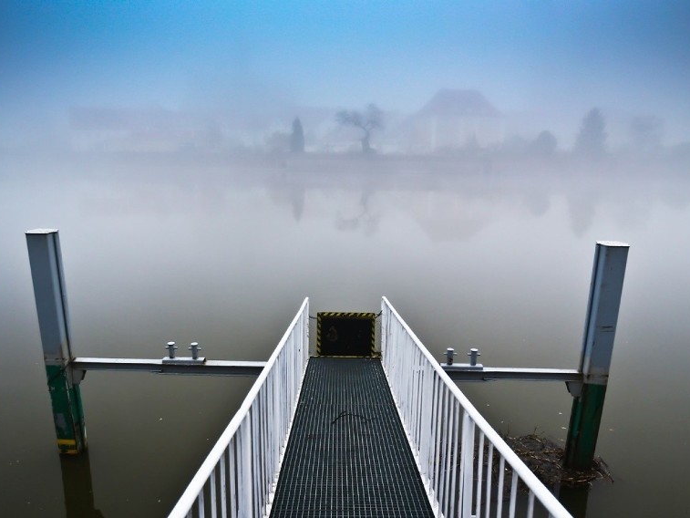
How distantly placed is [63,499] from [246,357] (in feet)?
15.9

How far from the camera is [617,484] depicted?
640 cm

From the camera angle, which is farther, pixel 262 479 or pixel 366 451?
pixel 366 451

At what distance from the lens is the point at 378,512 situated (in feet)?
10.1

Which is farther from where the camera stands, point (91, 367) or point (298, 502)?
point (91, 367)

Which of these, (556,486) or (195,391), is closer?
(556,486)

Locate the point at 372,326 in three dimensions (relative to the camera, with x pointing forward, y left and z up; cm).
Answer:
(657, -43, -106)

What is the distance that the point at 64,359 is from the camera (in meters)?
6.11

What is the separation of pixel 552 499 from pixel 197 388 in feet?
28.8

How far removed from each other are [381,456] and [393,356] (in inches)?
65.1

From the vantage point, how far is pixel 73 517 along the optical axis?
6086mm

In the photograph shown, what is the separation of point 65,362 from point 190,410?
2.86 m

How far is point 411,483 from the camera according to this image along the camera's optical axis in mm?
3376

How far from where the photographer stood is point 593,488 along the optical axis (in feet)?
20.5

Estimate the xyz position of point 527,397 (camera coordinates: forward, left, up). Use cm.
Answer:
(872, -375, -285)

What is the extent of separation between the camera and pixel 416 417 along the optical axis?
3.86 meters

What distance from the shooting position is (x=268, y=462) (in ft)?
10.5

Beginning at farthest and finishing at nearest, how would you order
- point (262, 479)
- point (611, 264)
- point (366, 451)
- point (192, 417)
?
point (192, 417), point (611, 264), point (366, 451), point (262, 479)

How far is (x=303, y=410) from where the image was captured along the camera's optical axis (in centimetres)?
451

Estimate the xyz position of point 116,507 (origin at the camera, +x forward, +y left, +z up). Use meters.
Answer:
(6.16, 3.30, -3.60)

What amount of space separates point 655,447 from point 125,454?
8898mm

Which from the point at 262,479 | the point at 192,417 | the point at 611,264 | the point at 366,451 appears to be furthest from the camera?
the point at 192,417

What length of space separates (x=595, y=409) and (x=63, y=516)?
769 centimetres
